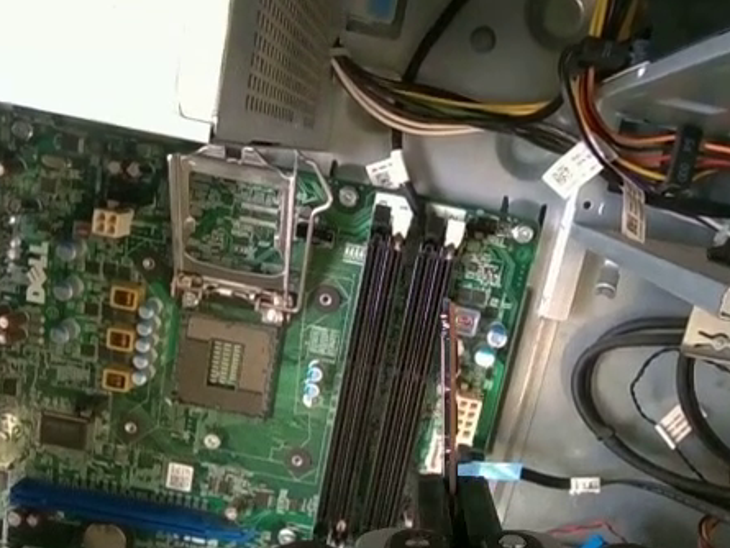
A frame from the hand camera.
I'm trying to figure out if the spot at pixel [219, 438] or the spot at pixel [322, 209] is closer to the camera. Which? the spot at pixel [322, 209]
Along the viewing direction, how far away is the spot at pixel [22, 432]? approximately 293 mm
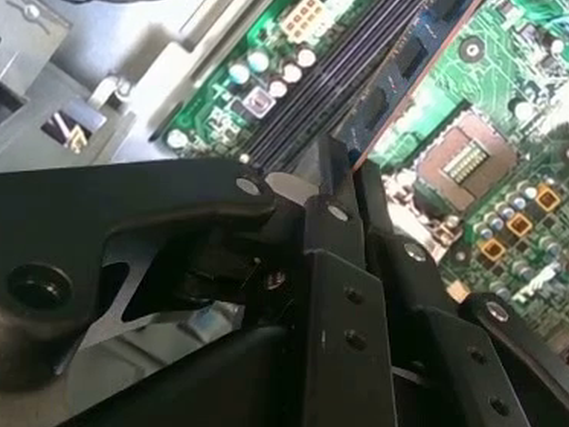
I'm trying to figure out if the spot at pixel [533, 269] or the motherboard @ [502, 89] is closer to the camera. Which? the motherboard @ [502, 89]
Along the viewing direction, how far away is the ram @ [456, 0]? approximately 141 mm
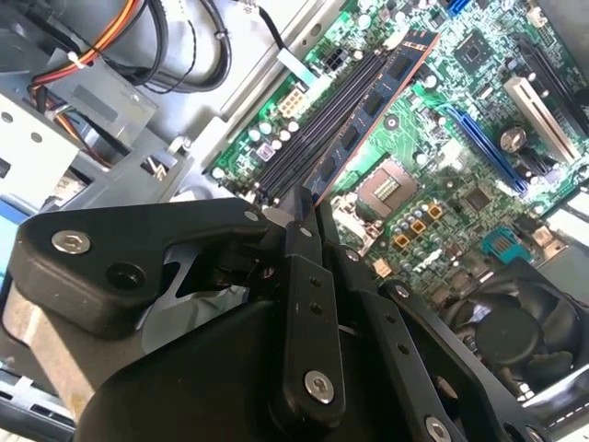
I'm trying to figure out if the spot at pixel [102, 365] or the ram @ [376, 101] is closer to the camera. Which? the spot at pixel [102, 365]
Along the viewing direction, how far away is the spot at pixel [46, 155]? approximately 127 mm
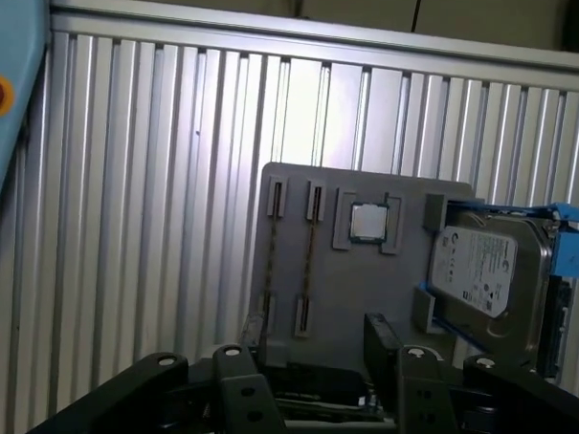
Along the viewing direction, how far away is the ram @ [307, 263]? approximately 361 mm
